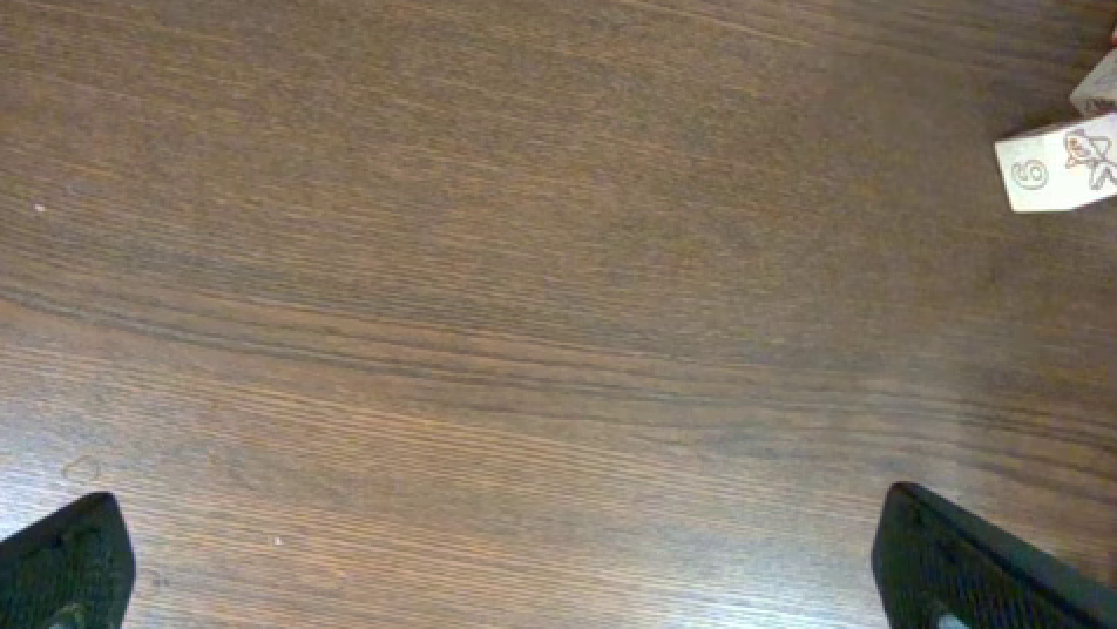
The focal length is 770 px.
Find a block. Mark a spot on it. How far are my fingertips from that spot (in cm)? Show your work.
Where the fingertips would meet: at (501, 532), depth ~ 9.5 cm
Block: at (1066, 163), depth ~ 28.8 cm
Ahead = object depth - fingertip depth = 28.8 - 9.5 = 19.3 cm
Right of the fingertips ~ 21.3 cm
Down from the fingertips ~ -7.2 cm
Straight-line distance = sqrt(ahead**2 + right**2 + down**2) = sqrt(19.3**2 + 21.3**2 + (-7.2)**2) = 29.6 cm
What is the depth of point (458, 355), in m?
0.305
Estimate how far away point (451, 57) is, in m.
0.303
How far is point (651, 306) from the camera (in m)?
0.310
